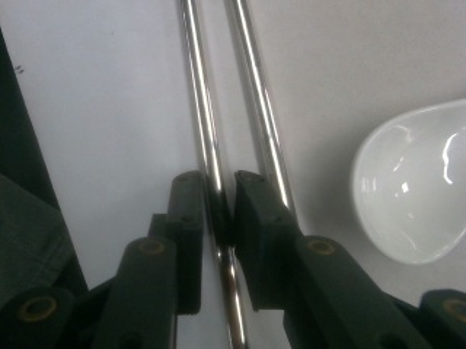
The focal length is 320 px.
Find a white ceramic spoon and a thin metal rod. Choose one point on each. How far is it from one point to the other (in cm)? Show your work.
White ceramic spoon: pixel (425, 172), depth ~ 10.0 cm
Thin metal rod: pixel (219, 220), depth ~ 9.4 cm
Offset in the image plane ~ 6.8 cm
Depth offset = 10.0 - 9.4 = 0.6 cm
Straight-line distance = sqrt(offset in the image plane**2 + depth offset**2) = sqrt(6.8**2 + 0.6**2) = 6.8 cm
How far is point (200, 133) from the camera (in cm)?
11.1
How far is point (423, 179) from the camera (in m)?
0.100
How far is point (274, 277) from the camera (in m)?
0.072
